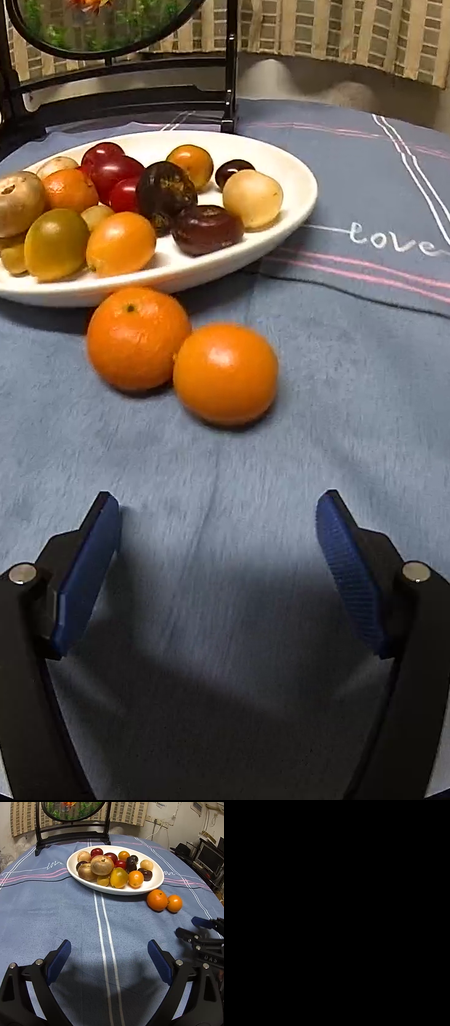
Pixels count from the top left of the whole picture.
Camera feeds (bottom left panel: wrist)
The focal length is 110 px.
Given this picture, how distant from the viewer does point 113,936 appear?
157 millimetres

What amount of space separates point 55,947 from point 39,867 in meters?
0.265

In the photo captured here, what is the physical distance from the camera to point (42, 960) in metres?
0.069

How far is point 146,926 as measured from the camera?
6.89 inches

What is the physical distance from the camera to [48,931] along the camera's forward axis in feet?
0.469

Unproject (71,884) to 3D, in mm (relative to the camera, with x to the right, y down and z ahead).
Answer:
(-88, -63, 214)

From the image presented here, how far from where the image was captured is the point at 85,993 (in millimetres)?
100

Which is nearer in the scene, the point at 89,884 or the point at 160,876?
the point at 89,884

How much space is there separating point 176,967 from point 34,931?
19.3 centimetres

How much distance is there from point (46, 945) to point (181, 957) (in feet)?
0.711

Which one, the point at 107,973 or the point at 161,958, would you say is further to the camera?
the point at 107,973

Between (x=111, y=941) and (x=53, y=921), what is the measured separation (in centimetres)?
10.0

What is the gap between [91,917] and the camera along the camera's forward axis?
17.3 centimetres

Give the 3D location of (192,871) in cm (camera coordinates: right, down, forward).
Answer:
(41.6, -21.5, 39.7)

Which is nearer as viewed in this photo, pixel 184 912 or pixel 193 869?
pixel 184 912

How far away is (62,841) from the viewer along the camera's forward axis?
413 millimetres

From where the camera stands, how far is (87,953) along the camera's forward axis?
135 millimetres
